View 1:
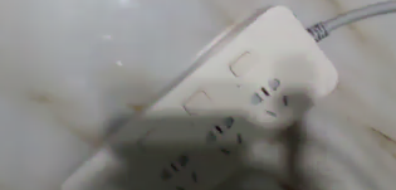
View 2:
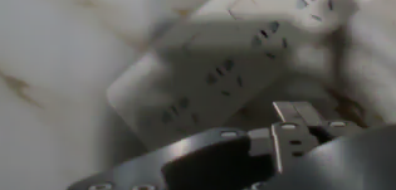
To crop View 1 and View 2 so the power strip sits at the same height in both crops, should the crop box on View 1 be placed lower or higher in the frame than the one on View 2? Lower.
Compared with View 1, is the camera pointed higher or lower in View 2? Lower.
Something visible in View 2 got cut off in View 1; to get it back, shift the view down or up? Down.
